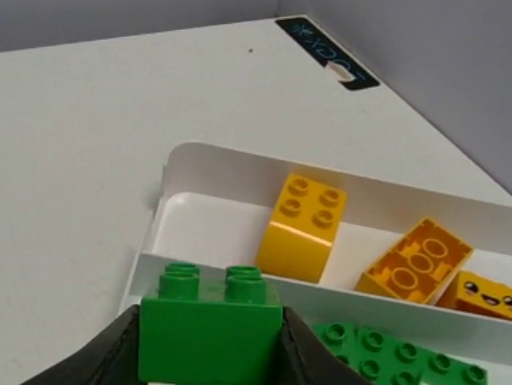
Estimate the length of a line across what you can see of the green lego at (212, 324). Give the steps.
True size ≈ 3.1 cm
Endpoints: (141, 320), (281, 328)
Size in pixels = √((281 - 141)² + (328 - 320)²) = 140 px
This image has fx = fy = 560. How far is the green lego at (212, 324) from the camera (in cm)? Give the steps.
Distance = focal length × true size / size in pixels = 560 × 3.1 / 140 = 12.4 cm
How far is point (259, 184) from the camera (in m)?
0.308
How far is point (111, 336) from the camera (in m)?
0.120
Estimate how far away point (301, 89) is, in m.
0.413
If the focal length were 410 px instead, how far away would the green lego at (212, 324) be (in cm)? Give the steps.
Distance = focal length × true size / size in pixels = 410 × 3.1 / 140 = 9.1 cm
